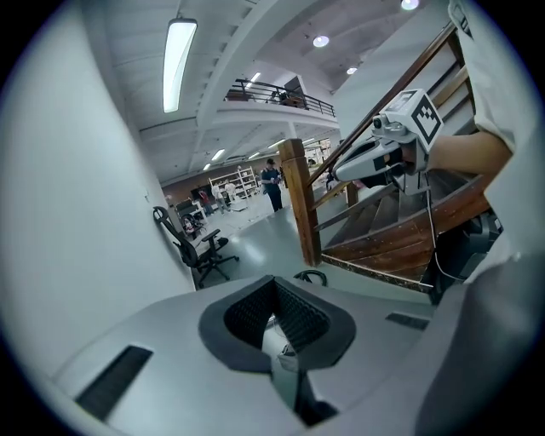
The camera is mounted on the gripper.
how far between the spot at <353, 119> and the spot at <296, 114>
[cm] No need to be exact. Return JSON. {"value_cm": 256}
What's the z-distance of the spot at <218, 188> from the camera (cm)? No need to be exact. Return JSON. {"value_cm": 507}
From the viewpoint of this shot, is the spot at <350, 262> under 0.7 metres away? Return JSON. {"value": false}
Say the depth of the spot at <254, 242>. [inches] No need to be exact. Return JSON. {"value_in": 88}
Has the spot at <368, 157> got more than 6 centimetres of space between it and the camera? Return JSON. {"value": true}
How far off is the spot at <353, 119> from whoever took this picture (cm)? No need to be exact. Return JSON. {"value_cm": 144}
